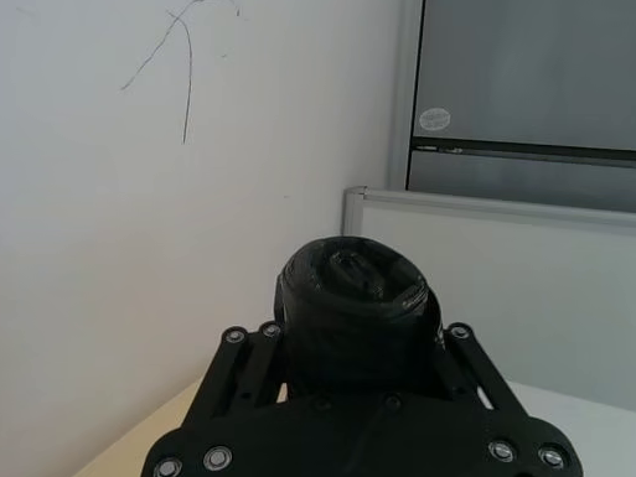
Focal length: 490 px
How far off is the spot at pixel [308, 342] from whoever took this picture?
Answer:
Approximately 13.0 cm.
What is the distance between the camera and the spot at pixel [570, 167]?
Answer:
Approximately 93.3 cm.
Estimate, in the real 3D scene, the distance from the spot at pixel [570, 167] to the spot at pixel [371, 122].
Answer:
Approximately 40.1 cm.
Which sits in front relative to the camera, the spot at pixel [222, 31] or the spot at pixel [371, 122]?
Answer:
The spot at pixel [222, 31].
